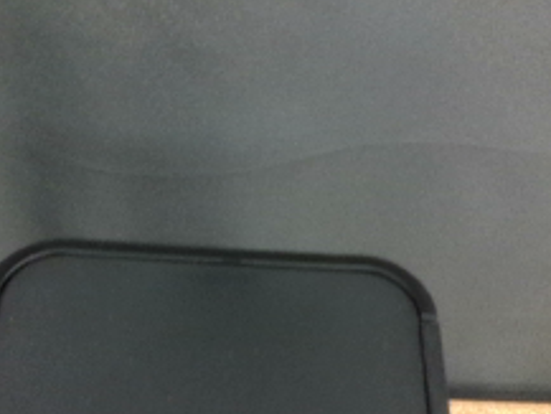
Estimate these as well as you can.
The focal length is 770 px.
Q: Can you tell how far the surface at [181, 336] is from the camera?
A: That's 0.20 meters.
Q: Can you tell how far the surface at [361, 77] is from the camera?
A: That's 0.35 meters.
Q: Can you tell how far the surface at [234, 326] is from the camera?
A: That's 0.20 meters.
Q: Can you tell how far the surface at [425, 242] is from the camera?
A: That's 0.44 meters.
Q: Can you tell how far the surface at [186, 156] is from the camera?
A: That's 0.37 meters.
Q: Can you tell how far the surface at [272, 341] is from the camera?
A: That's 0.20 meters.
